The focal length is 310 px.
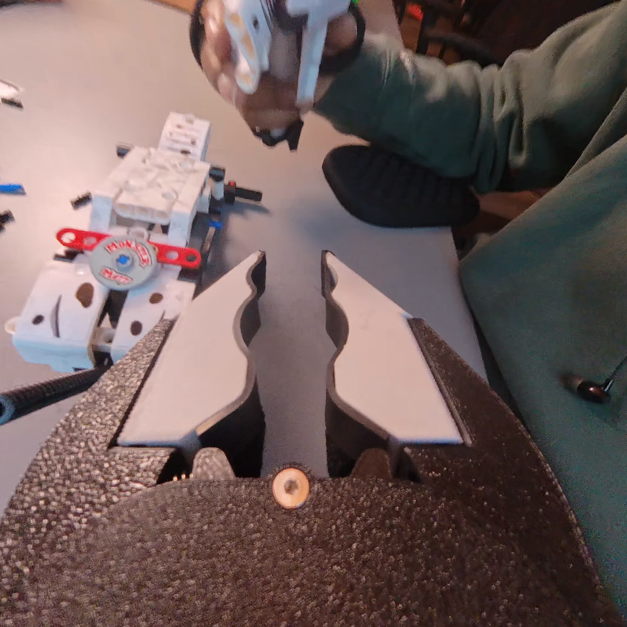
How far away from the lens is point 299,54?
7.39 inches

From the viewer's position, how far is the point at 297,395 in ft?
0.65

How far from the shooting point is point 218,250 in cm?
24.0

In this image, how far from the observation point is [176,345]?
3.34 inches

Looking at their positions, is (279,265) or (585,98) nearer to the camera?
(279,265)

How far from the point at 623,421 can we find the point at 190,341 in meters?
0.23

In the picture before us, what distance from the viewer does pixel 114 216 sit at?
0.431ft

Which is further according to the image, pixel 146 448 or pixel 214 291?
pixel 214 291

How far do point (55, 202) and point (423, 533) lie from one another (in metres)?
0.29

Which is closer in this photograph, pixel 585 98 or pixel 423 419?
pixel 423 419

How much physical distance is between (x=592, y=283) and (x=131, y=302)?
26.7 cm

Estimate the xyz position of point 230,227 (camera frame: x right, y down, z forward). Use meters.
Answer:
(-0.072, -0.074, 0.257)

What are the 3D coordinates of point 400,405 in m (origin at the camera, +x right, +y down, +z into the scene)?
(0.019, 0.020, 0.073)

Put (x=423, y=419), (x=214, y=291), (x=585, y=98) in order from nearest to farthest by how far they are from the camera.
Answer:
(x=423, y=419) → (x=214, y=291) → (x=585, y=98)

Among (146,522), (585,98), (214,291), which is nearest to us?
(146,522)

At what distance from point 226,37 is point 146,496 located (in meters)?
0.18

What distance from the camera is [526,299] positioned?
0.24 metres

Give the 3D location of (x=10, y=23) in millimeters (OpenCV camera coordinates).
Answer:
(-361, -344, 328)

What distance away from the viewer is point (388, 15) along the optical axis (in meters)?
0.74

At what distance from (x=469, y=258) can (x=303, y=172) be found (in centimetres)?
18.9

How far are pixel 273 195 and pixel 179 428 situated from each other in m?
0.27

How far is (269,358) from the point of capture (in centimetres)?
20.5

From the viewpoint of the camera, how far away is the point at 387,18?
2.383 feet
